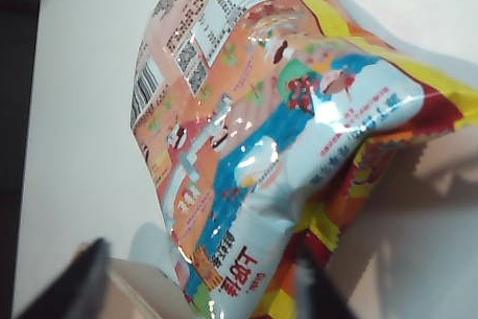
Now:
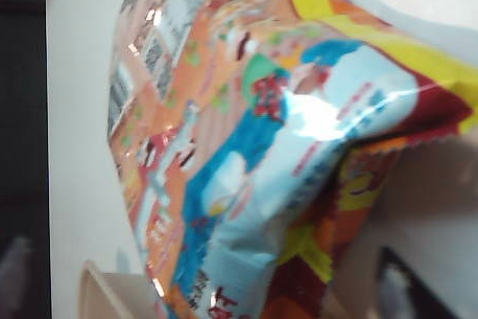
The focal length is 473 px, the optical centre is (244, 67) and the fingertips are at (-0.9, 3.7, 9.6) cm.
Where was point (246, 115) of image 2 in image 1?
[280, 107]
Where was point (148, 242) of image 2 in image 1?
[175, 211]
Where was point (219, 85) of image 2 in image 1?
[255, 82]
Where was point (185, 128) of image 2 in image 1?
[218, 116]
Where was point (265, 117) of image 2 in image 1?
[298, 109]
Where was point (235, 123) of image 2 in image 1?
[269, 113]
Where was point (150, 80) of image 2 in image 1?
[183, 75]
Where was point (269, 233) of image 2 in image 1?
[293, 203]
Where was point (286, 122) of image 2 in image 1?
[316, 114]
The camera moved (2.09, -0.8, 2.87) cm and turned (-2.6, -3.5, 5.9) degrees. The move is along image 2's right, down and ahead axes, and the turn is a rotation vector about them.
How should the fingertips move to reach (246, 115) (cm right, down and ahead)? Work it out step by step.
Match in image 1: (280, 107)
Lens distortion: small
Corrected for the turn = (280, 107) rotated by (2.6, 3.5, -5.9) degrees = (312, 80)
Parallax in x = 312 - 246 = 66 px
Pixels from centre = 312 - 244 = 68 px
Depth = (focal length * move right - pixels from centre * move ahead) / parallax = (473 * 2.09 - 68 * 2.87) / 66 = (988.57 - 195.16) / 66 = 793.41 / 66 = 12.0 cm
Right of the camera = (x - centre x) * depth / focal length = (246 - 244) * 12.0 / 473 = 0.1 cm
Down from the camera = (y - centre y) * depth / focal length = (115 - 67) * 12.0 / 473 = 1.2 cm
Offset = (right, down, depth) - fingertips = (0.1, 1.2, 12.0) - (-0.9, 3.7, 9.6) = (1.0, -2.5, 2.4) cm
Between the fingers? no
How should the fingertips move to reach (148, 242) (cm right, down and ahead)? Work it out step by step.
Match in image 1: (175, 211)
Lens distortion: small
Corrected for the turn = (175, 211) rotated by (2.6, 3.5, -5.9) degrees = (219, 192)
Parallax in x = 219 - 148 = 71 px
Pixels from centre = 219 - 244 = -25 px
Depth = (focal length * move right - pixels from centre * move ahead) / parallax = (473 * 2.09 - (-25) * 2.87) / 71 = (988.57 - (-71.75)) / 71 = 1060.32 / 71 = 14.9 cm
Right of the camera = (x - centre x) * depth / focal length = (148 - 244) * 14.9 / 473 = -3.0 cm
Down from the camera = (y - centre y) * depth / focal length = (242 - 67) * 14.9 / 473 = 5.5 cm
Offset = (right, down, depth) - fingertips = (-3.0, 5.5, 14.9) - (-0.9, 3.7, 9.6) = (-2.1, 1.8, 5.3) cm
Between the fingers? no
